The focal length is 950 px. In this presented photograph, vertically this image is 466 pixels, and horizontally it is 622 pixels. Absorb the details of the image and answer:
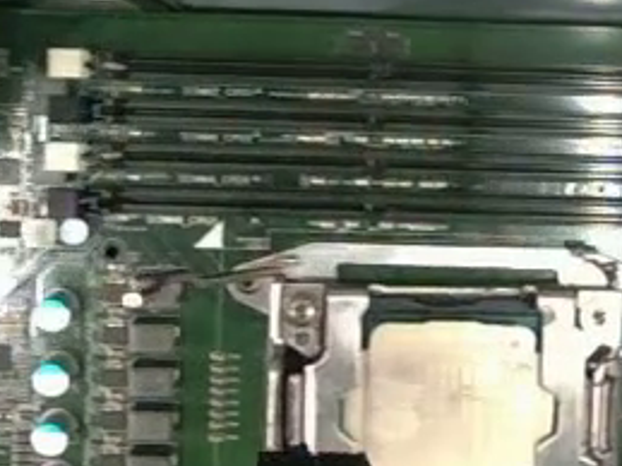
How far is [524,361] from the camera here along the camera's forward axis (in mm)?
230

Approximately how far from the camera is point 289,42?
22.2cm

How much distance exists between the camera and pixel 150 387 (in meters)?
0.226

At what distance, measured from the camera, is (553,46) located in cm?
22.7

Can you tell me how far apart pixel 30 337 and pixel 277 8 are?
98 millimetres

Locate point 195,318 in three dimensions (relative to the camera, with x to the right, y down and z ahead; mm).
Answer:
(-28, 20, 231)

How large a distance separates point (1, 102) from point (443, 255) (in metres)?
0.112

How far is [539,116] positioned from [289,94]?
0.196ft

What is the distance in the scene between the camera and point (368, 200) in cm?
22.9

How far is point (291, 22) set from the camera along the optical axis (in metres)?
0.217

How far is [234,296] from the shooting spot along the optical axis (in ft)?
0.757

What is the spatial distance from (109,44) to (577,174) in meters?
0.116

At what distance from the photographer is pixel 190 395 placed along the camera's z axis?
0.766 feet

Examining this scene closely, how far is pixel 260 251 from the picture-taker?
0.753ft

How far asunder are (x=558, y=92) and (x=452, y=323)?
2.37 inches

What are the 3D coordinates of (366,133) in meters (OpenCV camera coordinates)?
(0.013, -0.024, 0.226)

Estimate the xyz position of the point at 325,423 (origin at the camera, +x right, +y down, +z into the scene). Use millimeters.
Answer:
(3, 44, 229)
